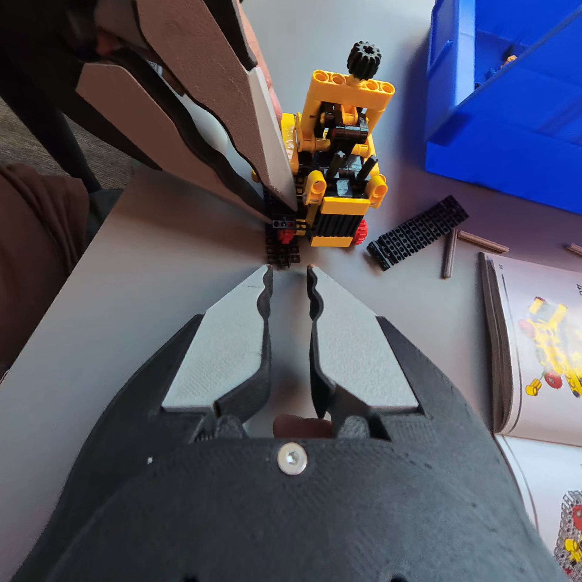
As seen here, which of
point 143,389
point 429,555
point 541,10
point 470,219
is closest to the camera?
point 429,555

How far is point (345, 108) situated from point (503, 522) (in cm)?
14.9

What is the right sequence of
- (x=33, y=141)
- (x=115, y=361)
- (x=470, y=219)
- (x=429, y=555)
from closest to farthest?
(x=429, y=555) < (x=115, y=361) < (x=470, y=219) < (x=33, y=141)

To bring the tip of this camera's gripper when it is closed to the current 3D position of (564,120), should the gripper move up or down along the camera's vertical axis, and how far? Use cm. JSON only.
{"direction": "up", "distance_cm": 8.0}

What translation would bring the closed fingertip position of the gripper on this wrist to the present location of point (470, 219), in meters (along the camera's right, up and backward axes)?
(0.138, 0.041, -0.035)

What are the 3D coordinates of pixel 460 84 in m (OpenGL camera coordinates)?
(0.102, 0.124, -0.147)

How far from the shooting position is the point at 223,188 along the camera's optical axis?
0.129 metres

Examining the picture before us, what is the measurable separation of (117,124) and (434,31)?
248mm

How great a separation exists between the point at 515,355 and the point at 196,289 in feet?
0.645

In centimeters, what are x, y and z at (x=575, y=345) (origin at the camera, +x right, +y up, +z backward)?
(18.2, -3.5, -15.6)

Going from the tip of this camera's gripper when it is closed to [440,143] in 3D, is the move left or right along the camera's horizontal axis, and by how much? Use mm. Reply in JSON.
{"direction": "right", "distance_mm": 101}

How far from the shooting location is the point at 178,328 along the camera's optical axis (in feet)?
0.461

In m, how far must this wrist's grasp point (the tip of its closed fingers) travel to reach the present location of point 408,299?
0.082

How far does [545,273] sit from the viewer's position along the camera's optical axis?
6.97 inches

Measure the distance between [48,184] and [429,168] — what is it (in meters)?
0.422

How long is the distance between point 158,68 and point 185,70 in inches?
3.06

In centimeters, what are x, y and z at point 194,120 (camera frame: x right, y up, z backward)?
(-6.8, 12.1, -17.3)

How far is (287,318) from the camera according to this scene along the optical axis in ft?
0.493

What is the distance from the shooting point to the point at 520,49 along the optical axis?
24.4 centimetres

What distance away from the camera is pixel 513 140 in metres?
0.152

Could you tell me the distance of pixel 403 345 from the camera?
0.082 metres

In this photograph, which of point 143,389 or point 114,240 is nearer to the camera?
point 143,389

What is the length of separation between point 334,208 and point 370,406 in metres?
0.092

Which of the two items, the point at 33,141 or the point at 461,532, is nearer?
the point at 461,532

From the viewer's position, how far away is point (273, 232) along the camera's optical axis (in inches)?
6.37

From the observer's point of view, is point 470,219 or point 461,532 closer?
point 461,532

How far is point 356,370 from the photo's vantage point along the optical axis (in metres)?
0.073
